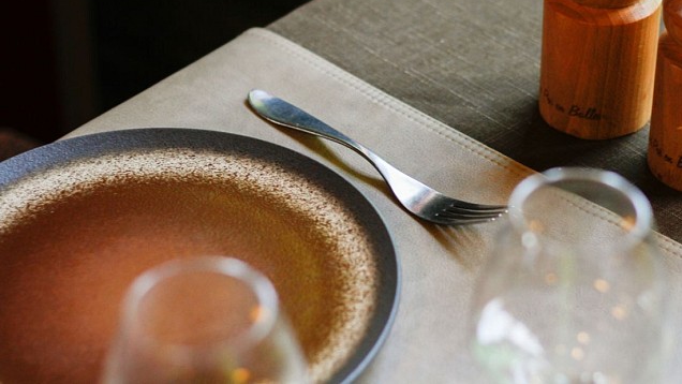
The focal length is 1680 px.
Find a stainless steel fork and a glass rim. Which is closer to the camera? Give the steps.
Stainless steel fork: at (390, 174), depth: about 98.2 cm
Glass rim: at (212, 267), depth: about 72.0 cm
Compare the depths: 72.0 < 98.2
Closer: glass rim
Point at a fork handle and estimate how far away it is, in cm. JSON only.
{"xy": [304, 121], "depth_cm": 102.7}
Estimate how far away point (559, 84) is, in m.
1.019
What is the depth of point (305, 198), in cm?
95.0
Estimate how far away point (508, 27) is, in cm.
114.8
